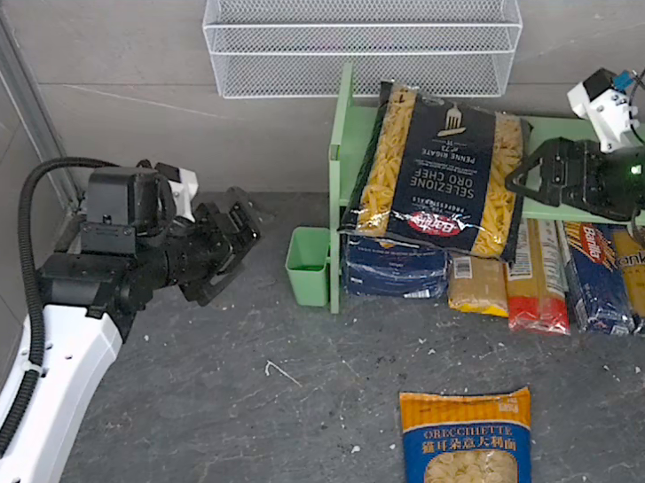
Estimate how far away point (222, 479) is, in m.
0.89
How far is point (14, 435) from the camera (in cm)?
44.1
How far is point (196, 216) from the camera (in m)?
0.67
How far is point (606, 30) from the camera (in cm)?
99.6
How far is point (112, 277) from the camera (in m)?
0.53
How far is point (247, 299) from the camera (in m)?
1.08
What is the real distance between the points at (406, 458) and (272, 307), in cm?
33.2
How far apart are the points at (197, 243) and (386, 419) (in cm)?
43.4
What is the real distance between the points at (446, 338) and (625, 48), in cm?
54.7
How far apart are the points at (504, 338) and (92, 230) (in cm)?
68.0
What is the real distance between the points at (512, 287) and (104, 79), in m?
0.74
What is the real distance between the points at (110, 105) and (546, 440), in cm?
89.1
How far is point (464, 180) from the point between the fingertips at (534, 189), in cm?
9.0
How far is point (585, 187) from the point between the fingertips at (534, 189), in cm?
11.2
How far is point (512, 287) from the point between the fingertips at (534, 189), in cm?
21.7
